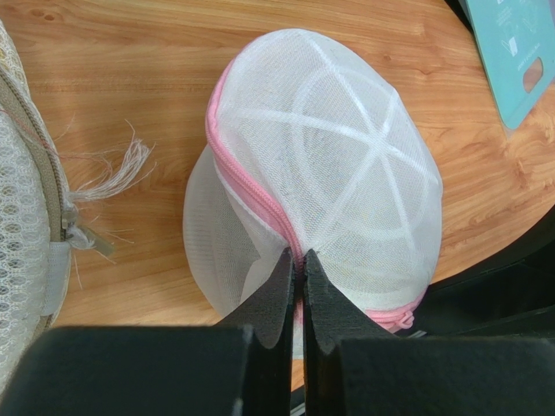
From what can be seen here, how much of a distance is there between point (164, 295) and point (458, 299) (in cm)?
17.2

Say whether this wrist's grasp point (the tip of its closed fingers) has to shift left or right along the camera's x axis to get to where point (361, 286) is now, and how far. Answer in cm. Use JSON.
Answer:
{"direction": "right", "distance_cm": 2.7}

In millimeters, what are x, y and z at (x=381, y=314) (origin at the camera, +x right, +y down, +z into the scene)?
(47, 48, 166)

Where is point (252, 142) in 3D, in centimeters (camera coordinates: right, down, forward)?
(-0.9, -2.5, 14.5)

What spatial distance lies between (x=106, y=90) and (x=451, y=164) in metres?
0.35

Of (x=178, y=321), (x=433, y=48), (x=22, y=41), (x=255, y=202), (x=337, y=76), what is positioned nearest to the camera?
(x=255, y=202)

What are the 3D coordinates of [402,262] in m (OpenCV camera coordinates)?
(0.059, 0.026, 0.175)

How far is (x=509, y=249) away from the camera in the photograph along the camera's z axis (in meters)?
0.19

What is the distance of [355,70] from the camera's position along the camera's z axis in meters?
0.18

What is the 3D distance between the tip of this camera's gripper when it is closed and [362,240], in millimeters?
32

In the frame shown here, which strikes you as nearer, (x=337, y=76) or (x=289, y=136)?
(x=289, y=136)

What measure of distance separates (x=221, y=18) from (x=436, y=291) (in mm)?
227

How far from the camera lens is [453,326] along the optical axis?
192 mm

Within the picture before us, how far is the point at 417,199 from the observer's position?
187mm

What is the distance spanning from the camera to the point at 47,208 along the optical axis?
0.12 meters

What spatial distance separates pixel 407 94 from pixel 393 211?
24.1 cm

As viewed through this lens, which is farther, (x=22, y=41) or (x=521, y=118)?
(x=521, y=118)

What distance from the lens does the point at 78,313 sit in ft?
0.70

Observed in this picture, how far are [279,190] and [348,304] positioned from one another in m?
0.07

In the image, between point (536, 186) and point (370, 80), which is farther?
point (536, 186)

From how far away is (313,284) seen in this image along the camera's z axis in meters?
0.10

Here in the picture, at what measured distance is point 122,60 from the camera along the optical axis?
230mm

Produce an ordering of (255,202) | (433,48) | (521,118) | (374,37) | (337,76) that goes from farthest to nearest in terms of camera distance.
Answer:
1. (521,118)
2. (433,48)
3. (374,37)
4. (337,76)
5. (255,202)

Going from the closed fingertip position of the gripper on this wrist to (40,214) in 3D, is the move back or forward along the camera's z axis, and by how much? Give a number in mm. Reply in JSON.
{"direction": "back", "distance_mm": 31}

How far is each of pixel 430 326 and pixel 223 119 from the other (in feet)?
0.49

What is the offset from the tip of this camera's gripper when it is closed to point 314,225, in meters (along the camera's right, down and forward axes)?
(0.006, -0.013, 0.002)

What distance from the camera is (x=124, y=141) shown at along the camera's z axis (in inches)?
9.01
